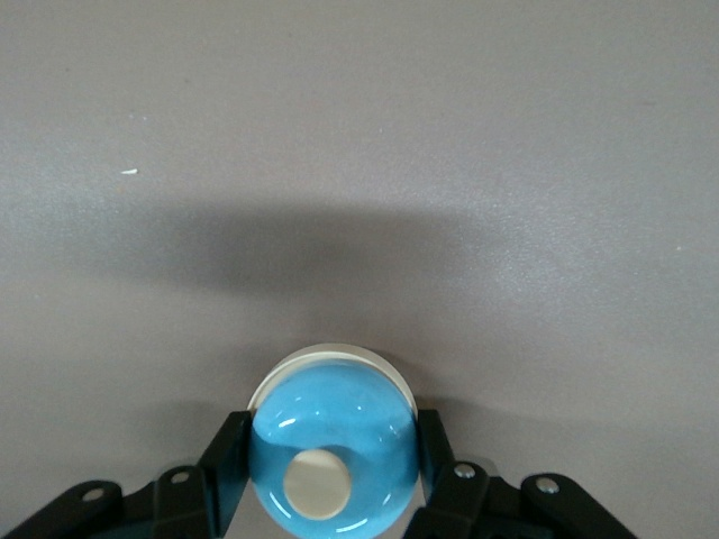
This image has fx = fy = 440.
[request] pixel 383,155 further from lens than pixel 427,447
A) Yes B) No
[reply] A)
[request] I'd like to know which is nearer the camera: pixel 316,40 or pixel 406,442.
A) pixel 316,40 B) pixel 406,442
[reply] B)
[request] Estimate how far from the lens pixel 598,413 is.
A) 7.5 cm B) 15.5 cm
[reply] B)
